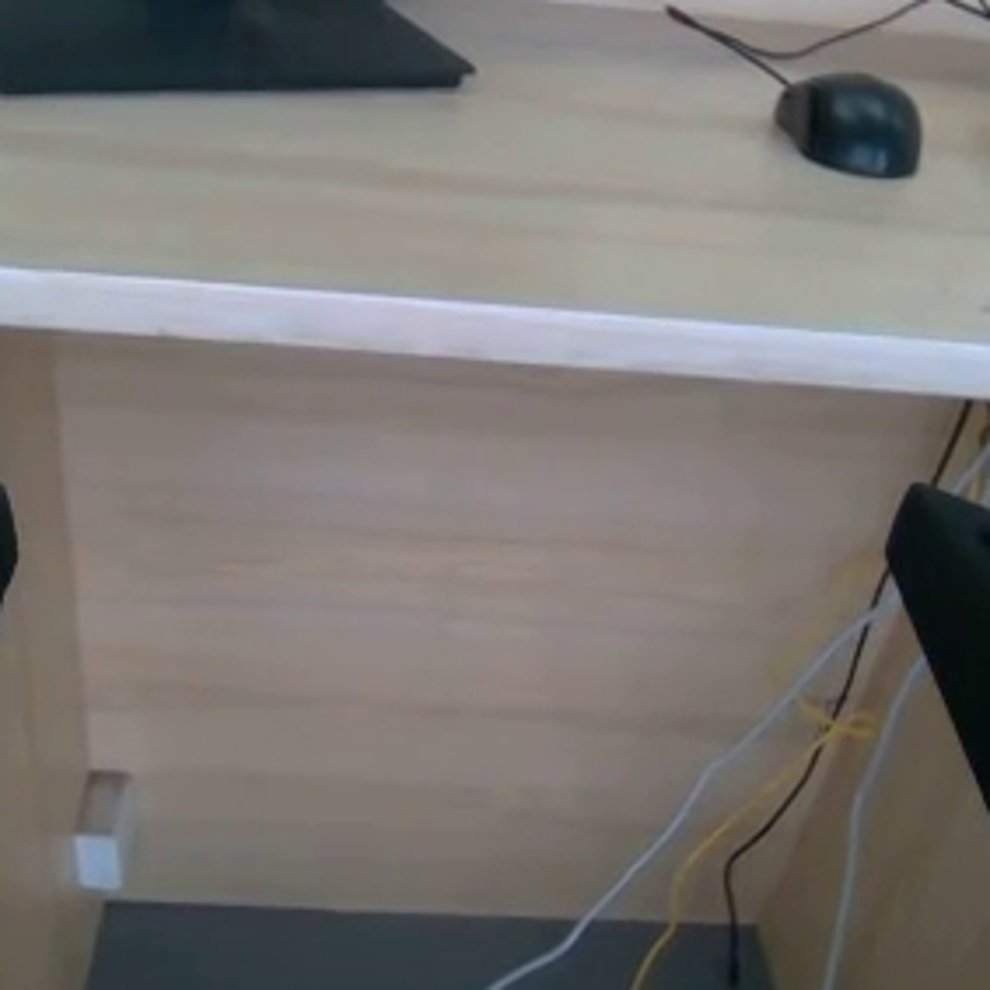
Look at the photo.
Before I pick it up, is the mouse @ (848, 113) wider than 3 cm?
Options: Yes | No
Yes
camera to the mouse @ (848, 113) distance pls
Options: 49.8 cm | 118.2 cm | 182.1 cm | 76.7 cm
49.8 cm
